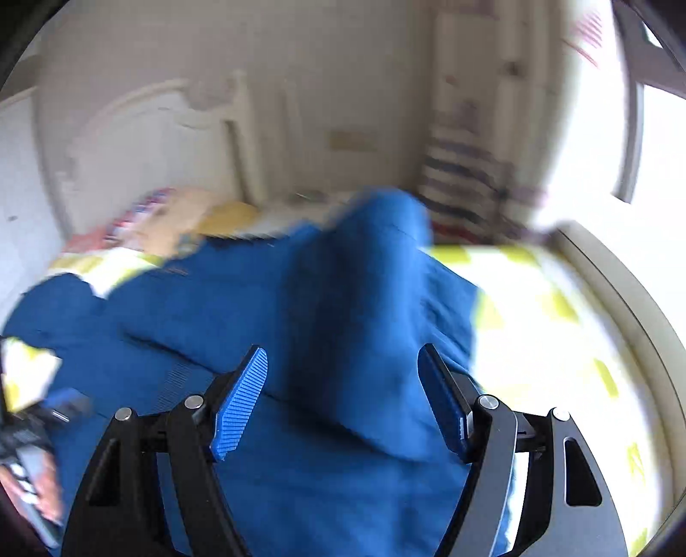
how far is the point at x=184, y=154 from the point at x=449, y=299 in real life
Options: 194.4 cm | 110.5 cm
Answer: 110.5 cm
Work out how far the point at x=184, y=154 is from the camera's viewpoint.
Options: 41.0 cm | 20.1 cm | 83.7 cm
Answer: 83.7 cm
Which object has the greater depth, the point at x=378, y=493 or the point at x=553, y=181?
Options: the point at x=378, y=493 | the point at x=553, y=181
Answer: the point at x=553, y=181
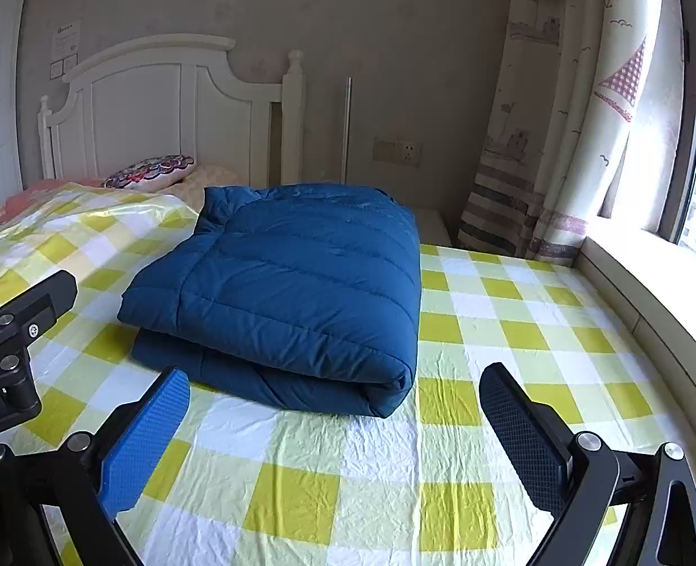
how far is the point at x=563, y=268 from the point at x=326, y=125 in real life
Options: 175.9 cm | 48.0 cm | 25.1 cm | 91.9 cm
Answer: 91.9 cm
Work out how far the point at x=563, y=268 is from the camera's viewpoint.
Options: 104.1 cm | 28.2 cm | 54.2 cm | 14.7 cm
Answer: 54.2 cm
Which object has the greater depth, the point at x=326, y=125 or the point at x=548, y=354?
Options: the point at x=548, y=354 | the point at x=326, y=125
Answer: the point at x=326, y=125
